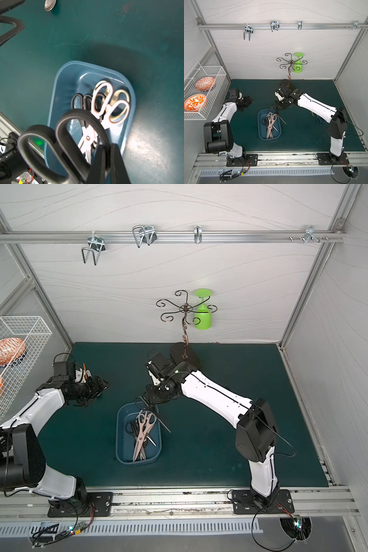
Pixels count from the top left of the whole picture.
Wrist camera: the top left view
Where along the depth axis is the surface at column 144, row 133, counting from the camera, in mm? 230 millimeters
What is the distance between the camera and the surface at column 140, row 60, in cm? 22.3 centimeters
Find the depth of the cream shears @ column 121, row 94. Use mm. 238 millimeters
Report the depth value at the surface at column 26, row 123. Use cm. 38.7 centimeters
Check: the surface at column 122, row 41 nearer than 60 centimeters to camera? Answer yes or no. yes
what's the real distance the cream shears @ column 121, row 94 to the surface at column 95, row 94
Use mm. 54 millimeters
